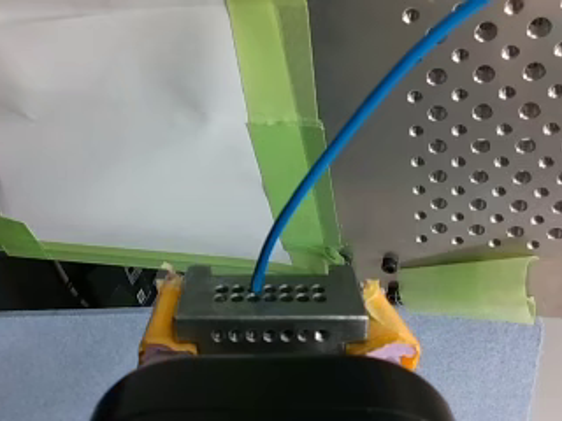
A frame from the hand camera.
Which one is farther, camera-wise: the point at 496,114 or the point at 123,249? The point at 123,249.
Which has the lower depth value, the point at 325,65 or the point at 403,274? The point at 325,65.
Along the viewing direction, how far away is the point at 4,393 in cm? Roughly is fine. 50 centimetres.
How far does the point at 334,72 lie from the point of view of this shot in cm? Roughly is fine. 26 centimetres.
